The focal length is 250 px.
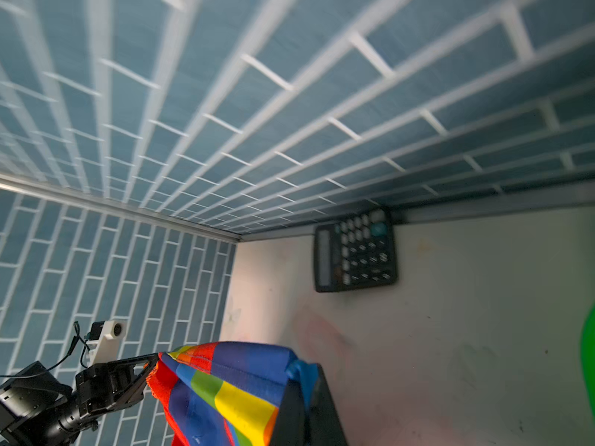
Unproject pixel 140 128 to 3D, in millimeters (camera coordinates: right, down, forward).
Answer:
(-181, -102, 298)

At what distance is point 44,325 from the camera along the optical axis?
60.8 cm

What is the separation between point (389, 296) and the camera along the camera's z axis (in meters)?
0.363

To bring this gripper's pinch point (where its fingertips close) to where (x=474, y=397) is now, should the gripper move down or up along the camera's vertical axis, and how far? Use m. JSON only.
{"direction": "down", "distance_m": 0.121}

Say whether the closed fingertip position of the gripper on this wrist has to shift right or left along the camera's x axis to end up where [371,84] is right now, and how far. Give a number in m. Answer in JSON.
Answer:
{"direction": "right", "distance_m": 0.052}

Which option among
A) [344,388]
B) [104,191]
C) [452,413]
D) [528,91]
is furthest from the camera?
[104,191]

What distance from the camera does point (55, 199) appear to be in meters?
0.640

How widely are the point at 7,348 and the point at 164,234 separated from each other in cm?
39.2

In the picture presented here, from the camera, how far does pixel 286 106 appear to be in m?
0.219

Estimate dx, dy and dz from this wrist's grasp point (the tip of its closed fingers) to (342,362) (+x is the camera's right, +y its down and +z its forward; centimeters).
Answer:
(7.3, 16.0, 31.0)

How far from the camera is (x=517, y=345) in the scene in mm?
240

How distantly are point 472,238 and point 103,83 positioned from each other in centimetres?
41.2

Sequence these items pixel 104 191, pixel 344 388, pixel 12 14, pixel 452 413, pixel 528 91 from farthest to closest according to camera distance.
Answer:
1. pixel 104 191
2. pixel 344 388
3. pixel 452 413
4. pixel 12 14
5. pixel 528 91

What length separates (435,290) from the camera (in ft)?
1.035

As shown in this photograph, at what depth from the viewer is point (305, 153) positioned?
287 mm

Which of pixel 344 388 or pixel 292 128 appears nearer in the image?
pixel 292 128

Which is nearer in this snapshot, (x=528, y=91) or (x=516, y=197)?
(x=528, y=91)

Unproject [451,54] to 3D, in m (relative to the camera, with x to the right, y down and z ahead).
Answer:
(0.090, -0.091, 0.146)

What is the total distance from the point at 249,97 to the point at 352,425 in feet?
1.393

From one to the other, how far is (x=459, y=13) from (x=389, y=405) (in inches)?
15.18

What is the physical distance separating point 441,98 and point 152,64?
0.217m

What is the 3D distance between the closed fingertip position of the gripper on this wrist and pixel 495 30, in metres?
0.179

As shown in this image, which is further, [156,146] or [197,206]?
[197,206]

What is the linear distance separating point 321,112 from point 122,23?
0.146m

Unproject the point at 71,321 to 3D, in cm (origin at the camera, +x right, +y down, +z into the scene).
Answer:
(-56.5, 23.1, 63.6)

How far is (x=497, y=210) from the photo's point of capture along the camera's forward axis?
0.941ft

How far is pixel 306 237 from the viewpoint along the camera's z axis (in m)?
0.568
